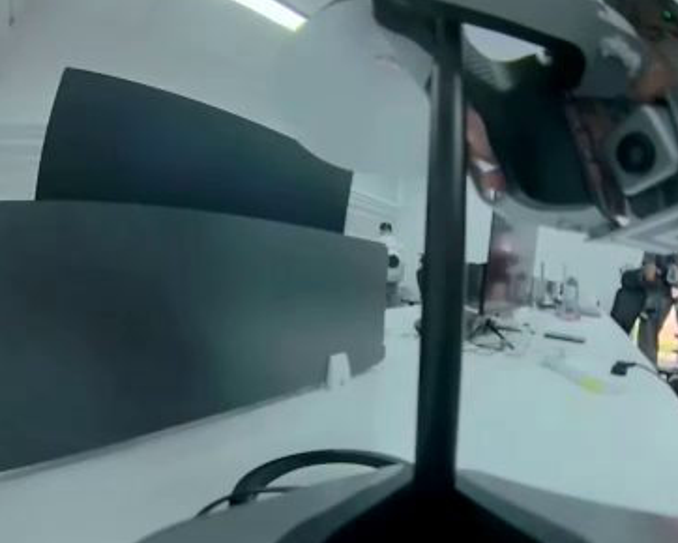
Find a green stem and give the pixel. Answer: no green stem visible
Are the camera and the thin black stem less than 2 in apart? Yes or no? Answer: no
Is the spot at pixel [566, 455] nearer the camera than the spot at pixel [165, 450] is? Yes or no? Answer: yes
